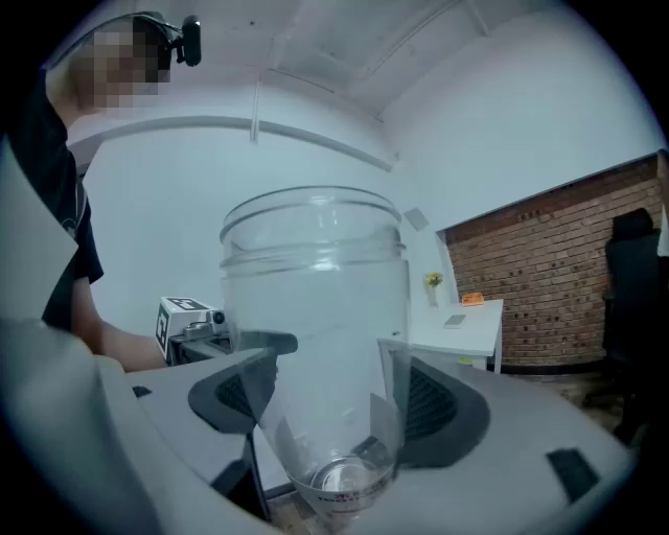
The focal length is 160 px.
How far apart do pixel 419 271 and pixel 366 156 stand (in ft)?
3.578

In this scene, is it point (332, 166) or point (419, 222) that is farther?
point (419, 222)

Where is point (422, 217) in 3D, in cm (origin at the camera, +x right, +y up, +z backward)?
(76.3, 43.5, -124.1)

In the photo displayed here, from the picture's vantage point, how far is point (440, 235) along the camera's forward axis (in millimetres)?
1309

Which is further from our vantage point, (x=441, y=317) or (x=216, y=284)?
(x=441, y=317)

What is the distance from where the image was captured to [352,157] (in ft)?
3.686

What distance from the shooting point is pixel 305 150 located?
86.9 cm

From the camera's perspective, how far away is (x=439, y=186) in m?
1.174

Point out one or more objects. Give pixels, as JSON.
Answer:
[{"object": "cup", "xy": [313, 334]}]

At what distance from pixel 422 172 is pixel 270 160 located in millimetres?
1360

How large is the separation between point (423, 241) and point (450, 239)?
27.3cm

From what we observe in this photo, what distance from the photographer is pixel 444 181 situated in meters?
1.127

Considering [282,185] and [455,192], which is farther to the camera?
[455,192]

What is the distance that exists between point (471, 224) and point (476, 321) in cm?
90.9

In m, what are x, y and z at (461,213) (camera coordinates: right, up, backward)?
(1.044, 0.448, -1.064)

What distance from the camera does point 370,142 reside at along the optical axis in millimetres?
1224

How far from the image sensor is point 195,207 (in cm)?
50.2

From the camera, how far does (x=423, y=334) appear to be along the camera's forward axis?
726 mm
